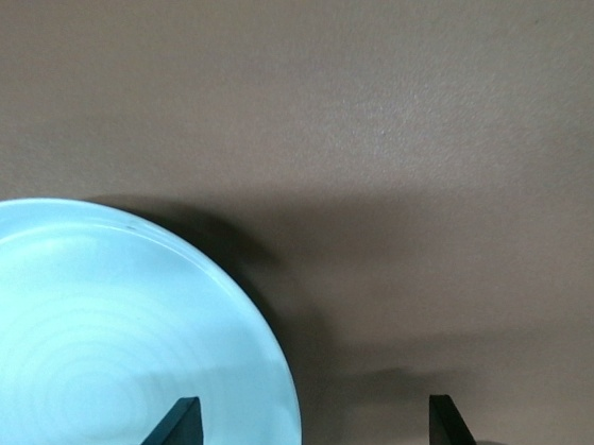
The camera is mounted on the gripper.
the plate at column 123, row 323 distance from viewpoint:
17.1 cm
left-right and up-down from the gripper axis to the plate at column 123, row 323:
8.1 cm to the left; 3.1 cm up
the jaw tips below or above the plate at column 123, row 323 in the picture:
below
